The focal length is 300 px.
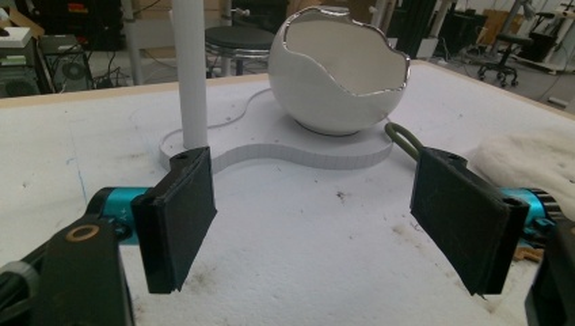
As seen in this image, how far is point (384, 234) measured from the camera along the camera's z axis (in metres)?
0.215

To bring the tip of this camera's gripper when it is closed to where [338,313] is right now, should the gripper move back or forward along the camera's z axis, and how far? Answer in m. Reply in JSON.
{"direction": "forward", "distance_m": 0.049}

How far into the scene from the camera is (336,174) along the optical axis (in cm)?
26.8

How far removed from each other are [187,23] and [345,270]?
0.191m

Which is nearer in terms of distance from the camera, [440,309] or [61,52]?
[440,309]

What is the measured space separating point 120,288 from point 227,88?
37.3 cm

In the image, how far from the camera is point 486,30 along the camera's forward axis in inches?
142.79

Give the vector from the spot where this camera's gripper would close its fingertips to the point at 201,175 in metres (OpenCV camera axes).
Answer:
(-0.037, -0.003, -0.020)

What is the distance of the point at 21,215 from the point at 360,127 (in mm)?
264

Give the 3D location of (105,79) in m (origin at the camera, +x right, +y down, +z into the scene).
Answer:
(-1.090, -0.499, 1.744)

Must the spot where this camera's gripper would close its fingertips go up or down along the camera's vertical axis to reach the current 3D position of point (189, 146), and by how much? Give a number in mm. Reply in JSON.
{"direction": "up", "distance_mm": 22}

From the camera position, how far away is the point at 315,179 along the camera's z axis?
257mm

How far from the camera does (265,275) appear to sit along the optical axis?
175 mm

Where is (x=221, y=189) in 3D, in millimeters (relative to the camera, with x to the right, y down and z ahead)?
(-52, 21, 232)

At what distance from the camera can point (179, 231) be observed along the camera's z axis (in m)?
0.078

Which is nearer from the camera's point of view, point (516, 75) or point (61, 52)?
point (61, 52)

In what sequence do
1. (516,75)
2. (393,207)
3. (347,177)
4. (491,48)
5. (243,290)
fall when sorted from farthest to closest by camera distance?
1. (491,48)
2. (516,75)
3. (347,177)
4. (393,207)
5. (243,290)

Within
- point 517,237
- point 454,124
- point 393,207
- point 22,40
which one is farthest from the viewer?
point 22,40

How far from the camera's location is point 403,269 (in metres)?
0.191

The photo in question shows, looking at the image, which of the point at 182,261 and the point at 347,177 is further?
the point at 347,177

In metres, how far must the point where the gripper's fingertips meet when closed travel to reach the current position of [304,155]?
0.157

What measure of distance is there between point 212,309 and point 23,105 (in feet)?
1.000

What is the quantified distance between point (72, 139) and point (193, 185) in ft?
0.787

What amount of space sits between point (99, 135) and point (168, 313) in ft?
0.639

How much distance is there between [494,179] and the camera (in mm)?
282

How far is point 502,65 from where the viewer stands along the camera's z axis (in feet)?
10.545

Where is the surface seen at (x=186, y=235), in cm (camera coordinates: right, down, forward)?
(-2.8, 2.0, 8.1)
